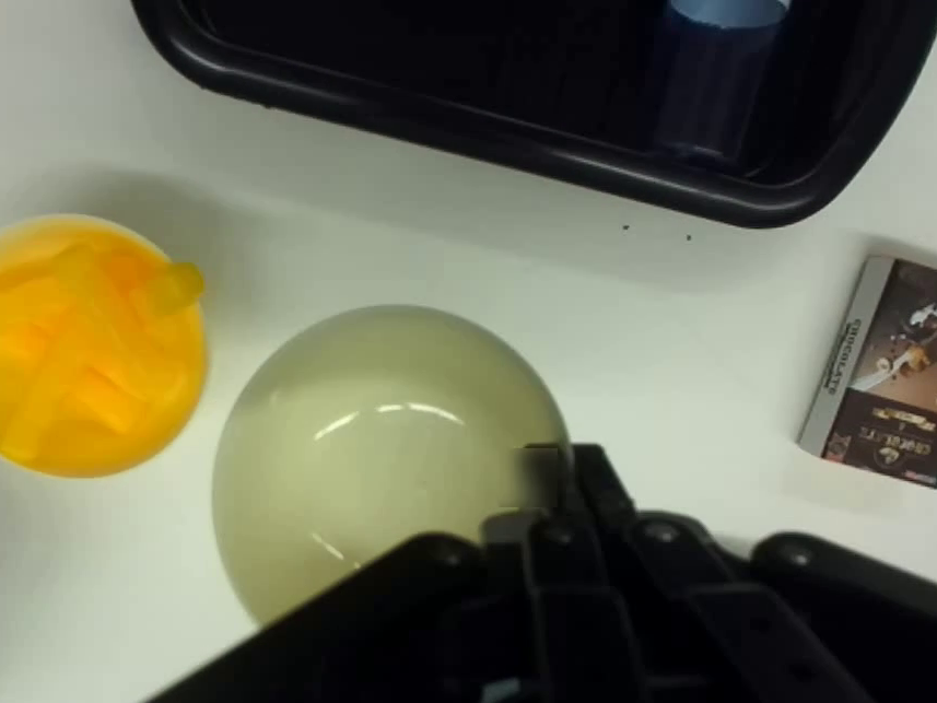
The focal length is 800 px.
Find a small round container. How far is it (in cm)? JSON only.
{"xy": [75, 355], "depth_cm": 24.8}
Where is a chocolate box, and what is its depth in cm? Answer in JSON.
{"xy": [912, 373], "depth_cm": 29.1}
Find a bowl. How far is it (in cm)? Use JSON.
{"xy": [387, 459], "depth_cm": 21.2}
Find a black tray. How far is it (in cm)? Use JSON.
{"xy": [475, 136], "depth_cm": 24.6}
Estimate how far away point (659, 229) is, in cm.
29.2
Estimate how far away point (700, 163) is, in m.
0.258
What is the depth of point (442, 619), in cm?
11.6
